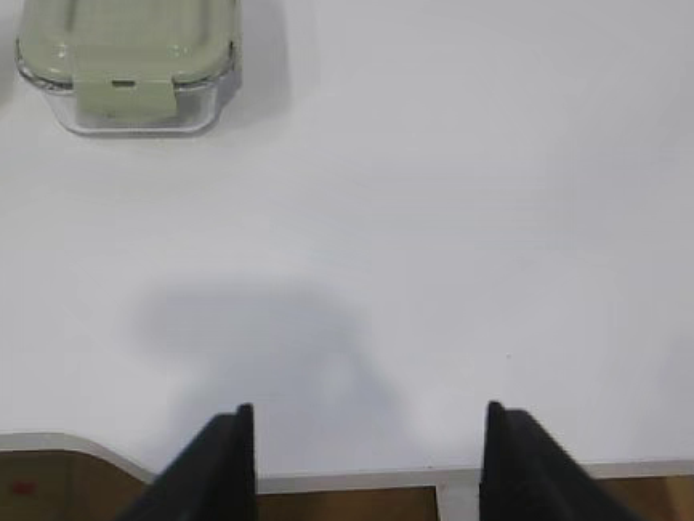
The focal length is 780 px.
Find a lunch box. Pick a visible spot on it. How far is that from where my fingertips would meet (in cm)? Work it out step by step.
Where the fingertips would meet: pixel (368, 462), depth ~ 12.1 cm
Lunch box: pixel (129, 31), depth ~ 38.6 cm
Ahead = object depth - fingertip depth = 38.6 - 12.1 = 26.5 cm
Right of the fingertips ~ -11.9 cm
Down from the fingertips ~ -15.5 cm
Straight-line distance = sqrt(ahead**2 + right**2 + down**2) = sqrt(26.5**2 + (-11.9)**2 + (-15.5)**2) = 32.9 cm
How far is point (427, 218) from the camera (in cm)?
41.1
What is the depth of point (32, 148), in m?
0.415
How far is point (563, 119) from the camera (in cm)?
46.8
